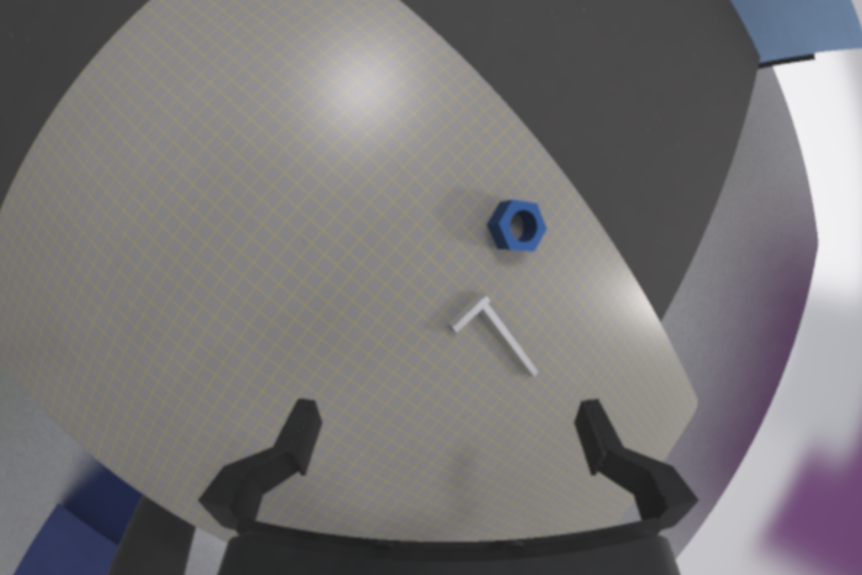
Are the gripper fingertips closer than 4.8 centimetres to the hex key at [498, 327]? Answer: nope
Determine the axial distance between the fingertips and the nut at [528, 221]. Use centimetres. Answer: 13.0 centimetres
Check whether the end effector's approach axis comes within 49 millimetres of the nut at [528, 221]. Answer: nope
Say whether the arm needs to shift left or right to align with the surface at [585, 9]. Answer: right
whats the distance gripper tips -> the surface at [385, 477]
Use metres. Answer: 0.132 metres
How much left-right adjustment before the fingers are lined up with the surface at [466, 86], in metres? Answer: right: 0.012 metres
